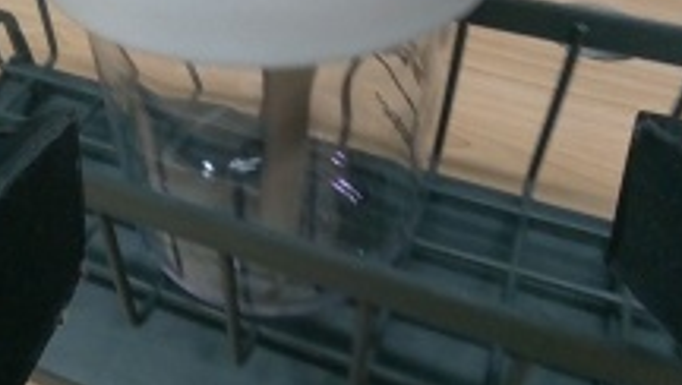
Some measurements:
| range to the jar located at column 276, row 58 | 95 millimeters |
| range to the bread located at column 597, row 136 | bread not found |
